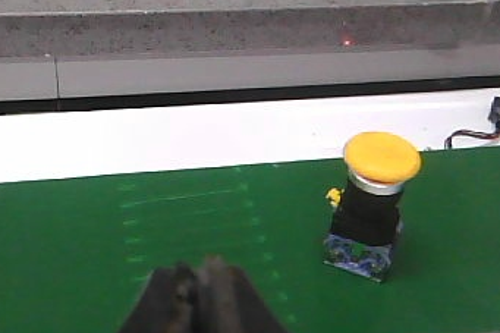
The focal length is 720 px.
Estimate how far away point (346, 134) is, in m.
0.617
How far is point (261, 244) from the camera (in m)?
0.408
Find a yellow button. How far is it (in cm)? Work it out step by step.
Position in the image: (384, 159)
Edge pixels: (345, 158), (420, 158)
Apparent size = 420 − 345 = 75 px
Real size ≈ 3.7 cm
Distance = focal length × real size / apparent size = 720 × 3.7 / 75 = 35.5 cm
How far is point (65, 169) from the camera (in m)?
0.562
